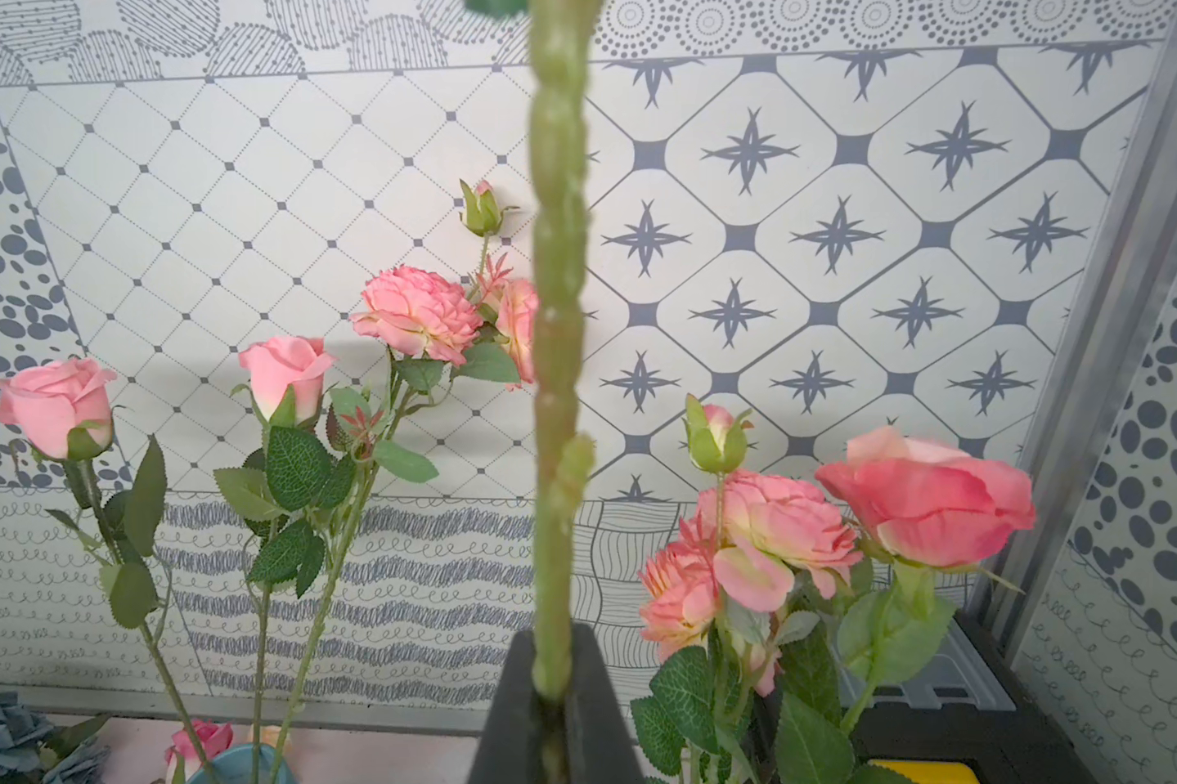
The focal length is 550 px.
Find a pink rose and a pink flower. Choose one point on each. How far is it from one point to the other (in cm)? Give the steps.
Pink rose: pixel (51, 399), depth ≈ 32.0 cm
Pink flower: pixel (422, 317), depth ≈ 31.2 cm
Gap in the image plane ≈ 22.3 cm
Depth gap = 32.0 - 31.2 = 0.8 cm
Distance = √(gap in the image plane² + depth gap²) = √(22.3² + 0.8²) = 22.3 cm
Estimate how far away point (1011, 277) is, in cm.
40.2
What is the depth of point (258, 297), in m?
0.45
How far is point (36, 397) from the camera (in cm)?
31.5
